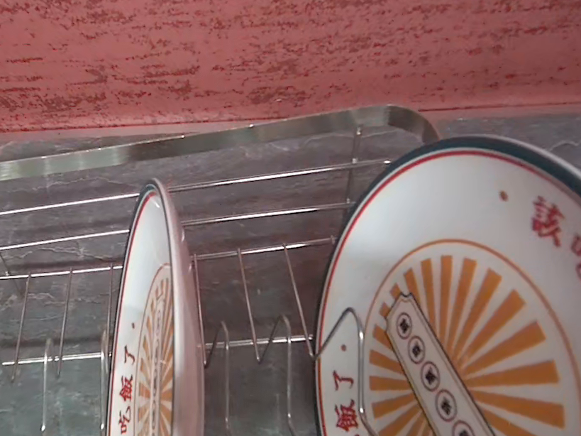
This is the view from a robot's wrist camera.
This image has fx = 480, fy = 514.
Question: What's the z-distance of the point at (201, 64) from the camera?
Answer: 0.413 m

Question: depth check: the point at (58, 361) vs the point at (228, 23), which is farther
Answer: The point at (228, 23)

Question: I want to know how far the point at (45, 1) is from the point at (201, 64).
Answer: 0.139 m

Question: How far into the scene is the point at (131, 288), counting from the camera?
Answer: 0.249 m

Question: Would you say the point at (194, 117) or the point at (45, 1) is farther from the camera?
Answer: The point at (194, 117)

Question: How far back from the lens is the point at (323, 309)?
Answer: 0.291 m

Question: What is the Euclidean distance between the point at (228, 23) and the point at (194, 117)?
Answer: 0.098 m

